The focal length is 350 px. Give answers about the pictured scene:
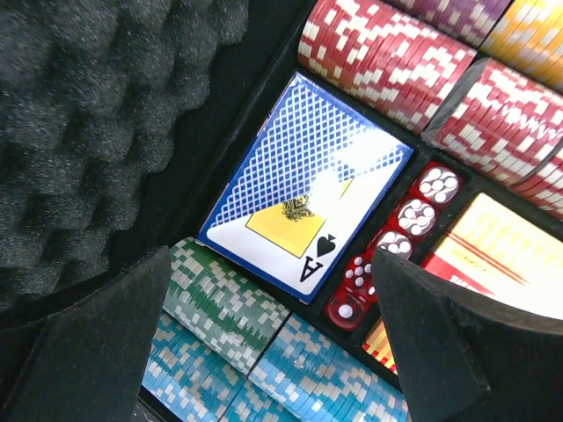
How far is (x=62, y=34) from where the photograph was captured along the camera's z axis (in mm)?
98

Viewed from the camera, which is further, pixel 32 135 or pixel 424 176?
pixel 424 176

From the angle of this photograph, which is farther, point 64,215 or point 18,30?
point 64,215

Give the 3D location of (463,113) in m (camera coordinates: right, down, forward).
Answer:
(0.074, -0.039, 0.135)

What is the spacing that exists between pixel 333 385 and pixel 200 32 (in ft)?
0.534

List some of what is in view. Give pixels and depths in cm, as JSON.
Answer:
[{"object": "red-yellow card box", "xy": [501, 254], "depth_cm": 14.9}, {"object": "tray", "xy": [236, 141], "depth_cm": 16.6}]

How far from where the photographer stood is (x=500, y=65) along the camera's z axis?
13.6 centimetres

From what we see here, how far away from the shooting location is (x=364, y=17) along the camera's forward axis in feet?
0.465

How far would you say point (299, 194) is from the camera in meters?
0.168

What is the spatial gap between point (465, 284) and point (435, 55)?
9.8 cm

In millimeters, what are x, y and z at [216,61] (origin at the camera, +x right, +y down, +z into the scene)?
(-27, -72, 162)

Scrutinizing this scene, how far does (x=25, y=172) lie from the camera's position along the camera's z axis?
119 mm

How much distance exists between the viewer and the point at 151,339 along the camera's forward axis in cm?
12.9

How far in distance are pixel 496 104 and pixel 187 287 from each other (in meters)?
0.153

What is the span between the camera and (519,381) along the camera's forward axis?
61 mm

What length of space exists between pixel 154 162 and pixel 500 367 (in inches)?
5.99

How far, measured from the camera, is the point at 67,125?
121 mm

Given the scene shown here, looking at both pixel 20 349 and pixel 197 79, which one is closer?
pixel 20 349
